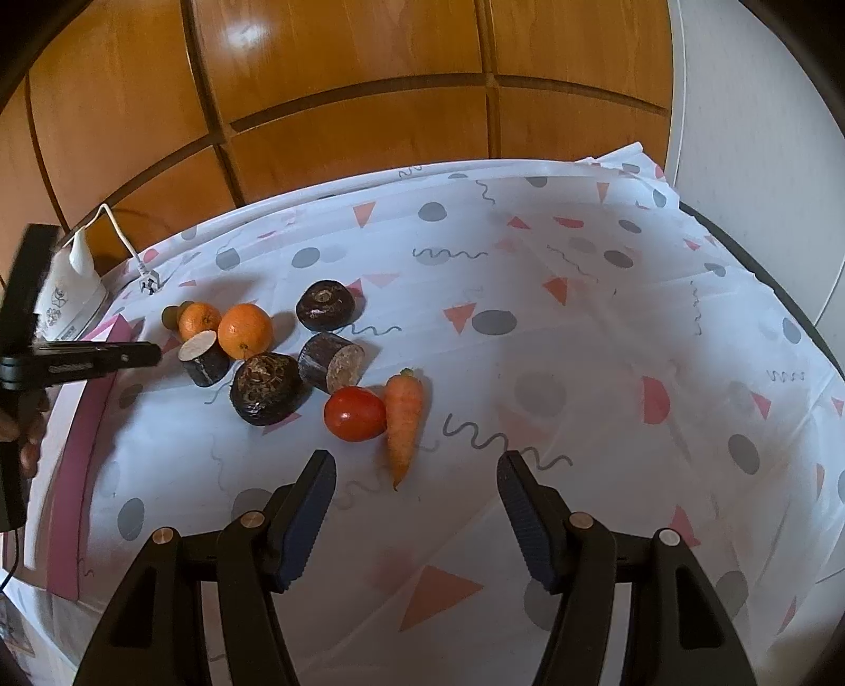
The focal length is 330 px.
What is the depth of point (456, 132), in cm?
37.3
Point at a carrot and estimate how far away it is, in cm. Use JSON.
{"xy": [403, 391], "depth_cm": 16.3}
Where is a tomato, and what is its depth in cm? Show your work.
Location: (353, 413)
Edges: (355, 387), (355, 441)
Apparent size = 441 - 387 = 54 px
Real size: about 2.8 cm
Distance from the camera = focal length * real size / apparent size = 330 * 2.8 / 54 = 17.1 cm
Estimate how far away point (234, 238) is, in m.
0.37
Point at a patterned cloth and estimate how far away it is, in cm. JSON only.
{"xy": [570, 320], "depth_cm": 20.8}
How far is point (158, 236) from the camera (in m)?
0.38
